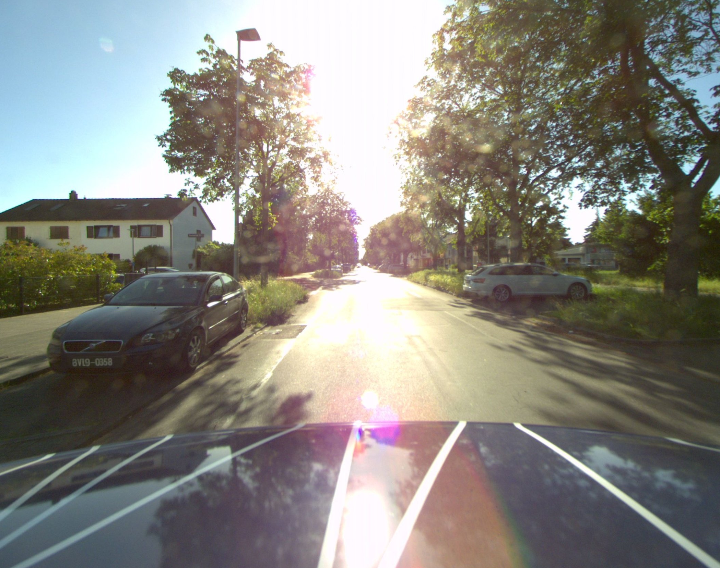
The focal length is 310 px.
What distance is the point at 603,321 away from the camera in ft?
24.9

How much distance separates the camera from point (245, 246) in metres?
29.0

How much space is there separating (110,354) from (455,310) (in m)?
10.2

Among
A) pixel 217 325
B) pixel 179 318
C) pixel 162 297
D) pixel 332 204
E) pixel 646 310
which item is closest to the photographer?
pixel 179 318

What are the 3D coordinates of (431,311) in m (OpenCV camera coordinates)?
(2.47, 0.94, 11.04)

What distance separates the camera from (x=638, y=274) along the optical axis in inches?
747

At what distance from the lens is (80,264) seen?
11.0 metres

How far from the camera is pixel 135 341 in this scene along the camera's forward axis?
4.07 m

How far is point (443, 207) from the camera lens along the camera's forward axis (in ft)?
79.5

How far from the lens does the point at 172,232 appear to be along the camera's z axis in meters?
31.1

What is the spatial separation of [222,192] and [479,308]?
1064cm

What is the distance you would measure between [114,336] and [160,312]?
89 centimetres

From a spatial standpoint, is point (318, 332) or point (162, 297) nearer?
point (162, 297)

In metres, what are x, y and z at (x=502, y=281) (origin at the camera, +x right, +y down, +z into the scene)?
(5.46, -0.13, 12.06)

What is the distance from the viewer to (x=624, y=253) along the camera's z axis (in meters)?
21.0

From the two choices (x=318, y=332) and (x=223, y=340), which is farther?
(x=318, y=332)

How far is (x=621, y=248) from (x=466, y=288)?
14.4 meters

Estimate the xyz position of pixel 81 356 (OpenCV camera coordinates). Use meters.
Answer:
(-3.30, 0.85, 3.72)

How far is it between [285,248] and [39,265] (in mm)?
30767

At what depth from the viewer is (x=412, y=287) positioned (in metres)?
21.8

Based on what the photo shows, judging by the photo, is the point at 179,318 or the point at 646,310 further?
the point at 646,310

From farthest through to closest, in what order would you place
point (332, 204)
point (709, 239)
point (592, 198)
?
point (332, 204) > point (709, 239) > point (592, 198)

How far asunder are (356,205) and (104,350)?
38306mm
